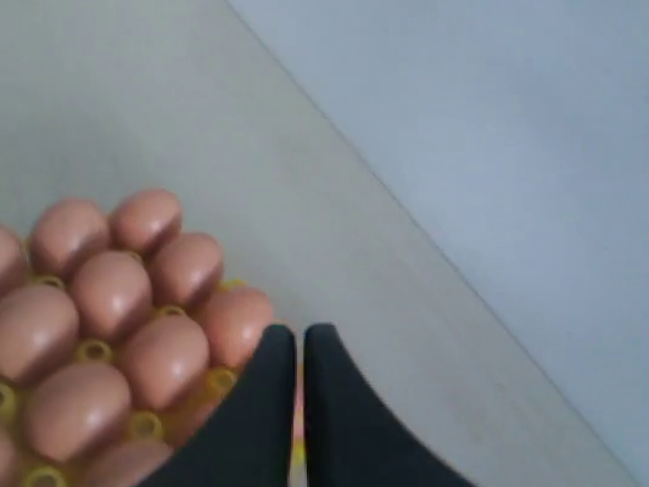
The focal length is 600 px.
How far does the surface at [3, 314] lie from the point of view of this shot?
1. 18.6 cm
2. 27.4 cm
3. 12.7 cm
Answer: 2.
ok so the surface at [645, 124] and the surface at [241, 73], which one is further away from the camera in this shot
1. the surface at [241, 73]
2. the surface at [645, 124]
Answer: 1.
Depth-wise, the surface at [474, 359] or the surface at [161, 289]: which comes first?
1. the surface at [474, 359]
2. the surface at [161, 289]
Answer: 2.
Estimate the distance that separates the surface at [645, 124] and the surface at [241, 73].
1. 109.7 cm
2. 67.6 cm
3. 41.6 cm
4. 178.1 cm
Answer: 3.
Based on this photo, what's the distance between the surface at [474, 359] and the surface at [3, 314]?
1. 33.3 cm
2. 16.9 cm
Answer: 1.
